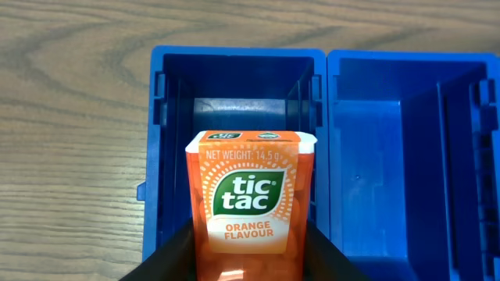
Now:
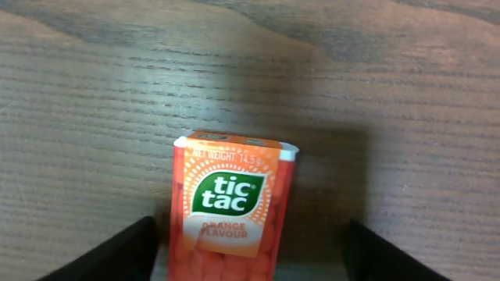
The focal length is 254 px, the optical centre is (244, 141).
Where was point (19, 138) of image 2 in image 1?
out of view
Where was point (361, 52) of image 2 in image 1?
out of view
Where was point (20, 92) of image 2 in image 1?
out of view
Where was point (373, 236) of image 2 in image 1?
on the gripper
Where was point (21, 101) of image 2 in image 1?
out of view
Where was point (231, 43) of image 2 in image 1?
out of view
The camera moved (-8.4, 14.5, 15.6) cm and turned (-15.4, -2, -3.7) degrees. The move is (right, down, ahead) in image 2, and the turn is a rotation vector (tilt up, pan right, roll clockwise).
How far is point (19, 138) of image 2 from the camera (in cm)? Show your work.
Same point in image 1: out of view, so can't triangulate
Depth ~ 9.4 cm
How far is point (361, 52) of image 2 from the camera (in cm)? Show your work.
Same point in image 1: out of view, so can't triangulate
Depth ~ 8.7 cm
